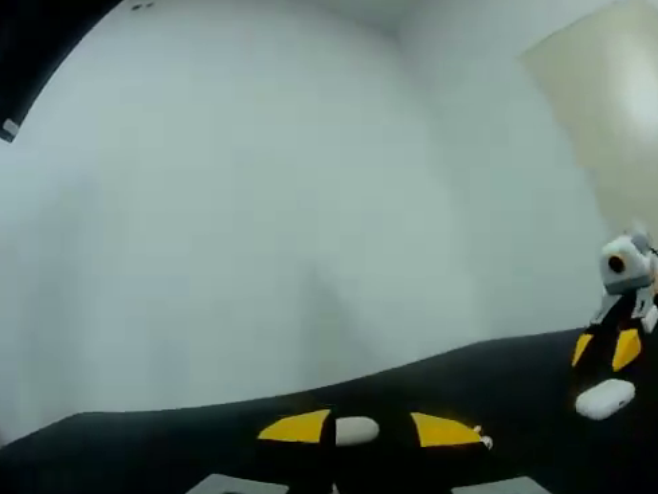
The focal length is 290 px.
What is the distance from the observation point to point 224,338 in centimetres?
56.9

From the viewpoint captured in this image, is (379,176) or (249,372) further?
(379,176)

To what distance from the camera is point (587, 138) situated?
48.3 centimetres

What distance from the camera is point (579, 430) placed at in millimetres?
118

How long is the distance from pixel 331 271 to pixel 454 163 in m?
0.62

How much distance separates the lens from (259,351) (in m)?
0.59

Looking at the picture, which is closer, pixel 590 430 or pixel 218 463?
pixel 590 430

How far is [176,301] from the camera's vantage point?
1.814 ft

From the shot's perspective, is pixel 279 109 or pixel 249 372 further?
pixel 279 109

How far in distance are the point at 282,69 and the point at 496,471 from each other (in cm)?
109.3

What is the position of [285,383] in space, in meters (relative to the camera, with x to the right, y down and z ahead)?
(-0.107, 0.301, 0.585)

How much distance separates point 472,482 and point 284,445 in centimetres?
5.7

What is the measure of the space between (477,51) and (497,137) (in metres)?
0.38

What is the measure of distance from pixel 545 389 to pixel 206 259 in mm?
667

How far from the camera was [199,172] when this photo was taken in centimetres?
65.8

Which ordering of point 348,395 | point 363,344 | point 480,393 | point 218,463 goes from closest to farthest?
point 218,463 → point 480,393 → point 348,395 → point 363,344

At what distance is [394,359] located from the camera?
0.70 meters

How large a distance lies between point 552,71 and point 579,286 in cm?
65.4

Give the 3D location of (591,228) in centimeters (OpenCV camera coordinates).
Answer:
(66.3, -7.6, 50.0)

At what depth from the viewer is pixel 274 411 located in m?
0.42

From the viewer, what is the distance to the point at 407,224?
85.3 cm

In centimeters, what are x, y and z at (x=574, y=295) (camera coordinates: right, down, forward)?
(64.9, 11.1, 54.5)

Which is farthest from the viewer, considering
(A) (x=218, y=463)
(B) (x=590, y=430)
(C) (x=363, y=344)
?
(C) (x=363, y=344)
